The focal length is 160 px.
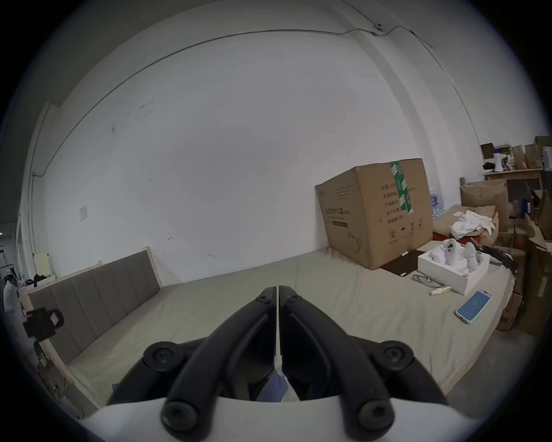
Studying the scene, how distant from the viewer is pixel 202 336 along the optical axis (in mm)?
474

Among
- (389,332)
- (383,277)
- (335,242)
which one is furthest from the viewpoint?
(335,242)

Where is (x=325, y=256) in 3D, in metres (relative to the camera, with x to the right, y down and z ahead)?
(0.335, 0.239, 1.053)

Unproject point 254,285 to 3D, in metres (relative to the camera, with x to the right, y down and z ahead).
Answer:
(-0.126, 0.367, 0.890)

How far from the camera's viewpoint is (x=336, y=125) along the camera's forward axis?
122.5 cm

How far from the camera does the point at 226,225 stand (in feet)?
3.976

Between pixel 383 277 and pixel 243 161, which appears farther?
pixel 243 161

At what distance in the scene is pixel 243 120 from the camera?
1171 millimetres

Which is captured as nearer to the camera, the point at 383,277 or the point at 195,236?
the point at 383,277

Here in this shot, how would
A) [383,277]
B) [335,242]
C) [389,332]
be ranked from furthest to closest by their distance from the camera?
[335,242], [383,277], [389,332]

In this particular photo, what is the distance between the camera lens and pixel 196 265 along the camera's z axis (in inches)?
47.48

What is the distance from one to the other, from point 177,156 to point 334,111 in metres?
1.437

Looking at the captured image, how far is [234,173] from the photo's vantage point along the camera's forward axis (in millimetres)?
1195

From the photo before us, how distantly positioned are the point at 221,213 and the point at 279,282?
0.685m

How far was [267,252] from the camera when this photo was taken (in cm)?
124.6

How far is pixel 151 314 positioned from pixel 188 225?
28.67 inches

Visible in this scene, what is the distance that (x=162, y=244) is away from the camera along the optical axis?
3.851ft

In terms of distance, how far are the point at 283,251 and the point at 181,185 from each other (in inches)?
38.89

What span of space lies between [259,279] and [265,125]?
1162mm

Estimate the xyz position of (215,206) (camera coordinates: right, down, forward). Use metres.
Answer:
(-0.462, -0.116, 1.198)

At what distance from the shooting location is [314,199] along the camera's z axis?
1254 mm

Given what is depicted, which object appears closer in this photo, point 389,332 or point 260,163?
point 389,332

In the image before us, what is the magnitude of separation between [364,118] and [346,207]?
112.1 centimetres
